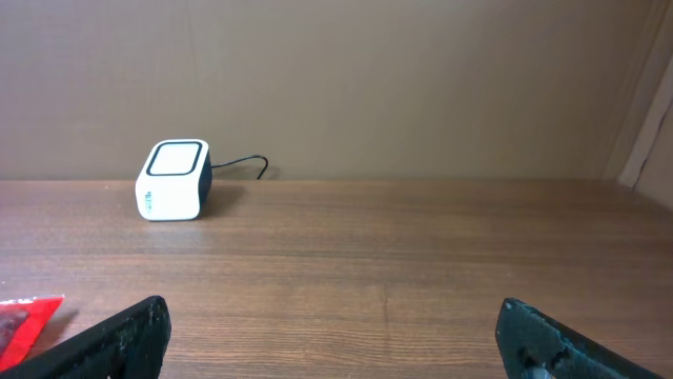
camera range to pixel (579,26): 52.8 cm
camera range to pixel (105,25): 53.4 cm
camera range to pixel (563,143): 61.0 cm
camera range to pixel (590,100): 57.6 cm
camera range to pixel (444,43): 54.0 cm
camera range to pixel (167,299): 35.4 cm
